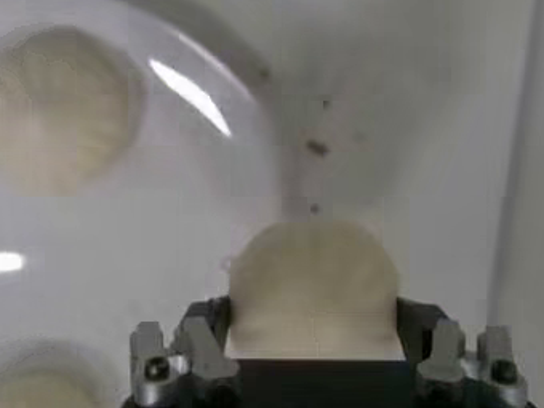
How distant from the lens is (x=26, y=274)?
0.301 metres

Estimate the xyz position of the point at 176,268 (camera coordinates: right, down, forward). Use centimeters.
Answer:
(-5.7, 3.8, 32.1)

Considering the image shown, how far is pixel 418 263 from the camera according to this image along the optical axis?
365mm

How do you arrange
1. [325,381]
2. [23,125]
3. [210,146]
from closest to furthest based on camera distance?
1. [325,381]
2. [23,125]
3. [210,146]

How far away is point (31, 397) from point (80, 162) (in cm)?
13.4

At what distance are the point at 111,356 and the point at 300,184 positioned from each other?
0.499 ft

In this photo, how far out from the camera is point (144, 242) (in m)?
0.316

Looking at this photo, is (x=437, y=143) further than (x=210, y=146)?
Yes

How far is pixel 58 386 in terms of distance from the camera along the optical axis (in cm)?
30.5

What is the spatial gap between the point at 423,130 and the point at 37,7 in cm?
24.8

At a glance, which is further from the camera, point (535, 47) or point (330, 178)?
point (535, 47)

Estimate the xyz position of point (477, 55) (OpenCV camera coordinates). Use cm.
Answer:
(14.6, -10.6, 36.9)

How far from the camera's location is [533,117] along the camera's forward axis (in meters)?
0.378

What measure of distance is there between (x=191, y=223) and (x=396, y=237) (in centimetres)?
13.9

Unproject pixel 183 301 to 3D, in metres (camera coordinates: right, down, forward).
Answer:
(-0.053, 0.059, 0.323)

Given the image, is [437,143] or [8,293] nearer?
[8,293]

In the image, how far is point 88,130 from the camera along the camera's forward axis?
0.293 metres

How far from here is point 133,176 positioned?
31.2 cm

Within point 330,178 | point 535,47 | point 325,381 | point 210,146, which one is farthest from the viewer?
point 535,47

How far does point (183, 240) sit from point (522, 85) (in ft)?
0.875

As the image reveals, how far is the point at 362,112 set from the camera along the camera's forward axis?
350 millimetres

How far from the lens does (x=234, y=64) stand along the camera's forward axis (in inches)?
12.91

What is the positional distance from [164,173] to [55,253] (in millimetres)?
76
